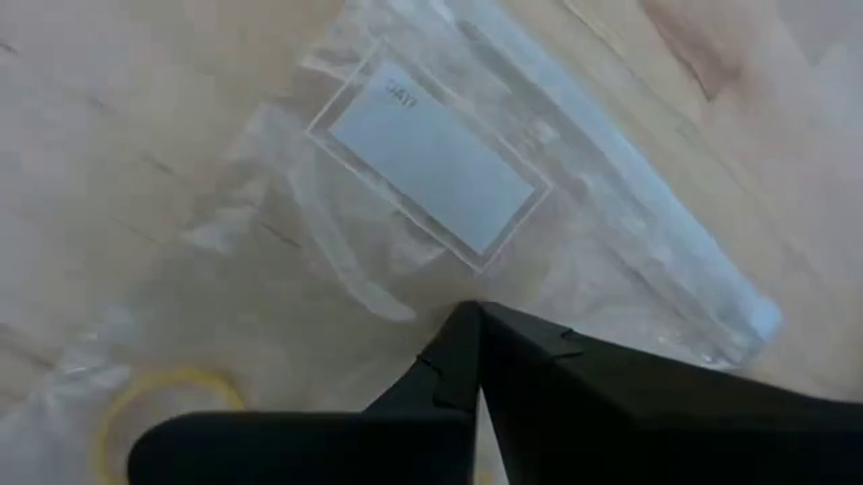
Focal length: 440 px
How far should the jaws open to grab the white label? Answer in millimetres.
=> 21 millimetres.
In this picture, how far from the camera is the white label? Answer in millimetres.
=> 93 millimetres.
